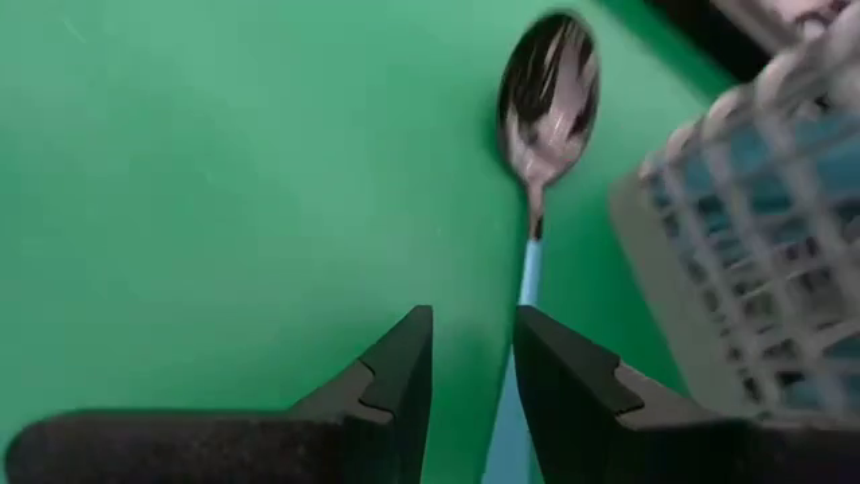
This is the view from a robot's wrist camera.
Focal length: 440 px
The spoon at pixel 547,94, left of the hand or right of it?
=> Right, as far as I can tell.
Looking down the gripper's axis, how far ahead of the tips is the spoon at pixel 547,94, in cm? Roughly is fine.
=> About 4 centimetres, forward only.
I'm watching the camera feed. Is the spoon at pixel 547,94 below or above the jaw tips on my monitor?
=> The spoon at pixel 547,94 appears above the jaw tips in the shot.
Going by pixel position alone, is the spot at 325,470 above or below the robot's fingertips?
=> The spot at 325,470 appears below the robot's fingertips in the photo.
